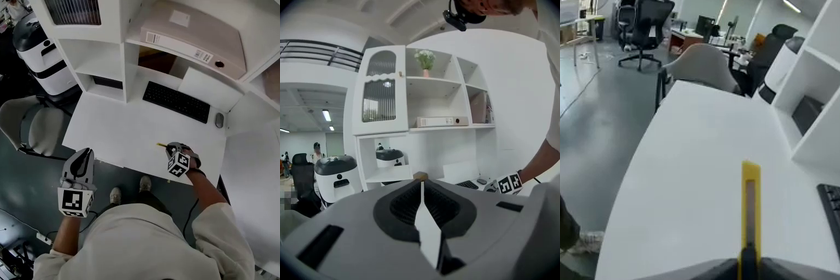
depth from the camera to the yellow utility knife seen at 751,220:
10 centimeters
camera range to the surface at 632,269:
17 centimeters
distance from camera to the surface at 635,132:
146 centimeters
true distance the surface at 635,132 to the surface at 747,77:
124 centimeters
